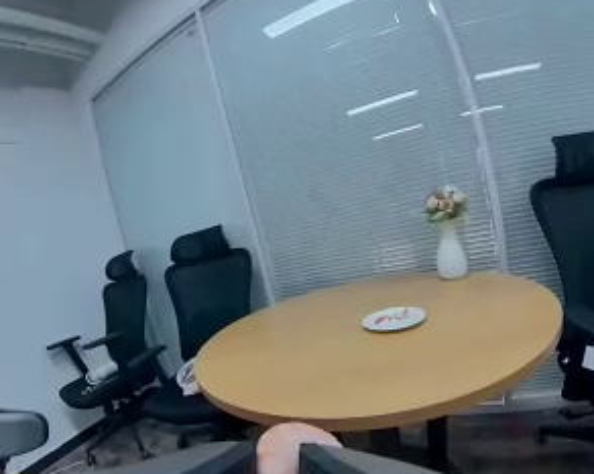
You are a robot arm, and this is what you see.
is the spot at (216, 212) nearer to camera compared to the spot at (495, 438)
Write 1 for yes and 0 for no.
0

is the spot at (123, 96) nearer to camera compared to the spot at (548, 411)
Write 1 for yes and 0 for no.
0

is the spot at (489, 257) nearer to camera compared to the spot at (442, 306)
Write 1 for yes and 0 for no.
0

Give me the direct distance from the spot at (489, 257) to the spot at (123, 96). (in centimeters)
226.7

